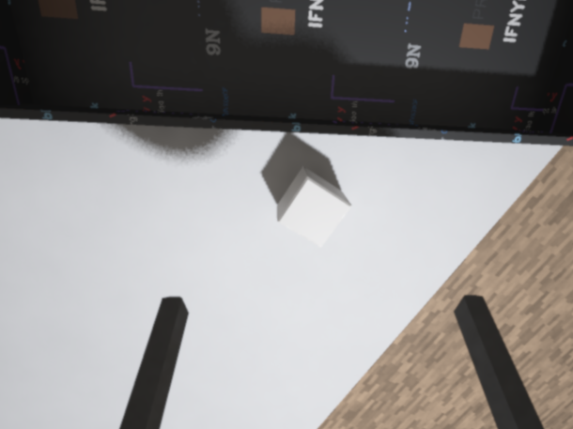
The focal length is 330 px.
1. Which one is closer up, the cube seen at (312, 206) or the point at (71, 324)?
cube seen at (312, 206)
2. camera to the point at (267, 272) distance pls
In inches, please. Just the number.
8.3
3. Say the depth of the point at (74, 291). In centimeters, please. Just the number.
21.1
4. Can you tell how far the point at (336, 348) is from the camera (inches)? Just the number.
9.2
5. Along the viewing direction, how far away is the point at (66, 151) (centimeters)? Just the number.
18.2
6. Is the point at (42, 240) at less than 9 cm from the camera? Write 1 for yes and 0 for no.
0
